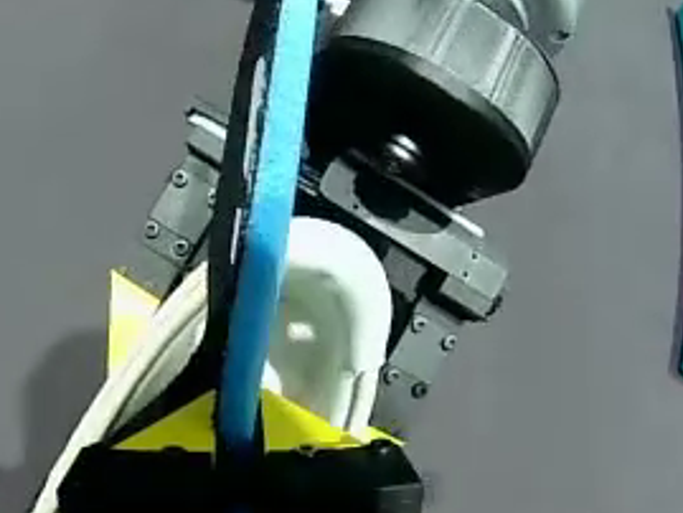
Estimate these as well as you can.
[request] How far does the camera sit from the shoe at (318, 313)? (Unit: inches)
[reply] Looks like 5.1 in.
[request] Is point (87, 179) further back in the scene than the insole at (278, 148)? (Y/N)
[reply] Y
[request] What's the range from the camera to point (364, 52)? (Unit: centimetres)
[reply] Depth: 11.7 cm.
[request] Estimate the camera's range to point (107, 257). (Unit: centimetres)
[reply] 22.5 cm from the camera.
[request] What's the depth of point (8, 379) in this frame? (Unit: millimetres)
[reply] Point (8, 379) sits about 197 mm away.
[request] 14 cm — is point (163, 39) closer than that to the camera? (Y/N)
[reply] N
